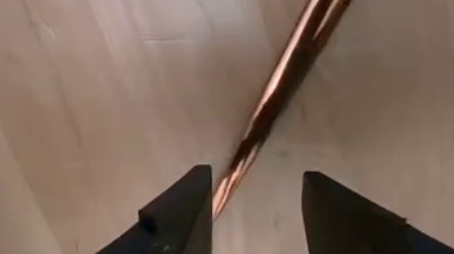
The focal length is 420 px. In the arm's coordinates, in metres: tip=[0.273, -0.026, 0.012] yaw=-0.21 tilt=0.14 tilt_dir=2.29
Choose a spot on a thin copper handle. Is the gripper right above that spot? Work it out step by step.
Thin copper handle: at (310, 43)
Where the gripper would land: (270, 151)
Offset right in the image ≈ 0.011 m
Offset up in the image ≈ 0.036 m
Image right, in the arm's axes = (cos(yaw), sin(yaw)) = (cos(-0.21), sin(-0.21)) = (0.978, -0.208)
Image up, in the arm's axes = (-sin(yaw), cos(yaw)) = (0.208, 0.978)
Move = offset right × image right + offset up × image up = 0.011 × (0.978, -0.208) + 0.036 × (0.208, 0.978) = (0.018, 0.033) m
Target = tip + move = (0.273, -0.026) + (0.018, 0.033) = (0.291, 0.007) m
Length of the move = √(0.018² + 0.033²) = 0.038 m
Lined up (within 0.02 m)? 0.038 ≥ 0.02, so no
